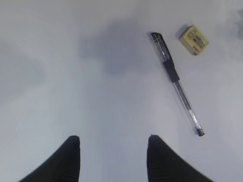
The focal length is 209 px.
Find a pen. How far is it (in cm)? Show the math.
Position in the image: (176, 83)
Edge pixels: (154, 32), (201, 135)
Apparent size = √((201 − 154)² + (135 − 32)²) = 113 px
Real size ≈ 14.9 cm
Distance = focal length × real size ÷ apparent size = 209 × 14.9 ÷ 113 = 27.6 cm
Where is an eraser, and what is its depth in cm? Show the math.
Position in the image: (193, 39)
Edge pixels: (184, 30), (203, 51)
Apparent size = √((203 − 184)² + (51 − 30)²) = 28 px
Real size ≈ 3.5 cm
Distance = focal length × real size ÷ apparent size = 209 × 3.5 ÷ 28 = 26.1 cm
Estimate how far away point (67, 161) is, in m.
0.091
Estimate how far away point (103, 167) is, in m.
0.266
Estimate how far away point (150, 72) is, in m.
0.269
